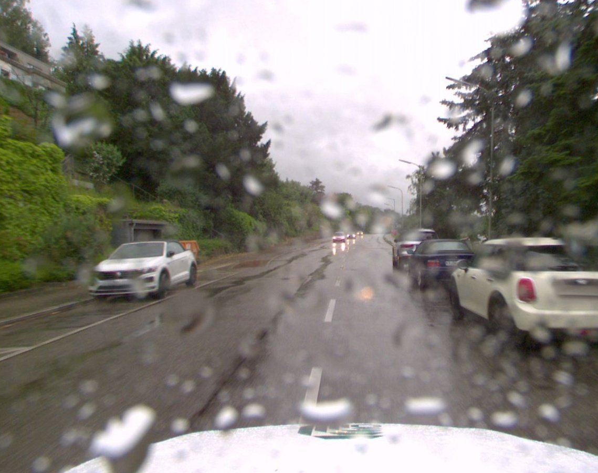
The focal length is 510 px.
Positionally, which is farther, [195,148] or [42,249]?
[195,148]

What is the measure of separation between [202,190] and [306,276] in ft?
65.8

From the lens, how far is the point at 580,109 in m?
12.4

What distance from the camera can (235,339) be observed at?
7493mm

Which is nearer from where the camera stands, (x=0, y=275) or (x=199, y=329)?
(x=199, y=329)

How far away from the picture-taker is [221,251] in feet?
109

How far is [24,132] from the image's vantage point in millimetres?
18127

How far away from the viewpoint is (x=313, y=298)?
11756 mm

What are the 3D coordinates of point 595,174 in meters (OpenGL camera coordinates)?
(6.12, 1.25, -10.05)

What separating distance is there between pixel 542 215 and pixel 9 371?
49.9 ft

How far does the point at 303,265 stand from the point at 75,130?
19571mm

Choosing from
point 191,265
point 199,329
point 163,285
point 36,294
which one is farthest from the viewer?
point 191,265

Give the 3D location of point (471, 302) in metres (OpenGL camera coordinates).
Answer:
(2.72, -1.02, -7.78)

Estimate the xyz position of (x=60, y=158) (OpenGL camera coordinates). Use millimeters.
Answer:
(-8517, 2758, -18994)

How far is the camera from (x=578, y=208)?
12426 millimetres

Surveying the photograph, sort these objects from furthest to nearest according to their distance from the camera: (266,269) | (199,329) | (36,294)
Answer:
(266,269), (36,294), (199,329)

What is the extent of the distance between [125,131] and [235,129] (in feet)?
26.1

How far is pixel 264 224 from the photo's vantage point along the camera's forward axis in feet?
137

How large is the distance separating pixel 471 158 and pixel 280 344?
25.6 meters

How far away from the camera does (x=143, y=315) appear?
1021 cm

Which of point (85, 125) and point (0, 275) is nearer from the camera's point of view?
point (0, 275)

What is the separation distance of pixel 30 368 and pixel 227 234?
30.5m

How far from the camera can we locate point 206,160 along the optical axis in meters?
35.4
